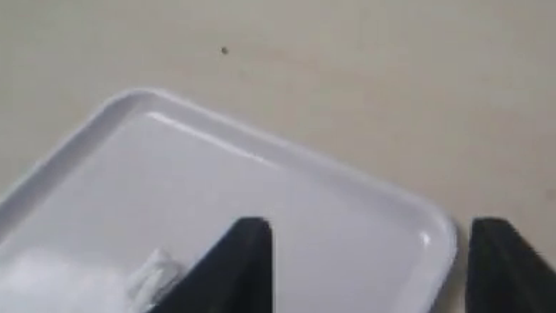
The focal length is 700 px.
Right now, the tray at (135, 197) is 348 mm from the gripper tips.
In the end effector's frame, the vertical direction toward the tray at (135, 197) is down.
